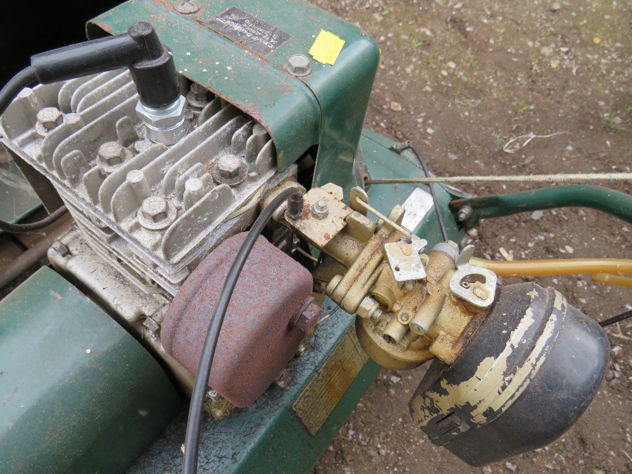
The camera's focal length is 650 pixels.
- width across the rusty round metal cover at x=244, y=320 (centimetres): 8
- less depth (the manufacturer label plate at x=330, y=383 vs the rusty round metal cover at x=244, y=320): rusty round metal cover
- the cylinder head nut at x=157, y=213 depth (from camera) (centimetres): 34
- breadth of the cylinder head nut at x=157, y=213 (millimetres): 20
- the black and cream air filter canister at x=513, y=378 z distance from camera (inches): 13
